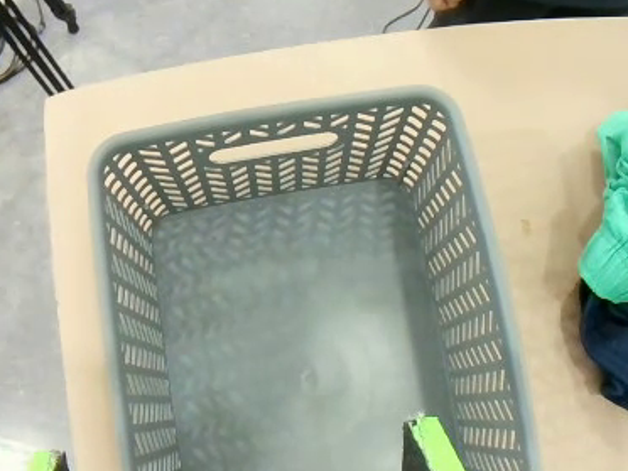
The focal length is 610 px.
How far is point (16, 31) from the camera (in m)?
1.11
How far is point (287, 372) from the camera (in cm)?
43.3
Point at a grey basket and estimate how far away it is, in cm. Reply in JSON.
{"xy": [304, 297], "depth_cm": 44.4}
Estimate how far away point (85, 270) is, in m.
0.47
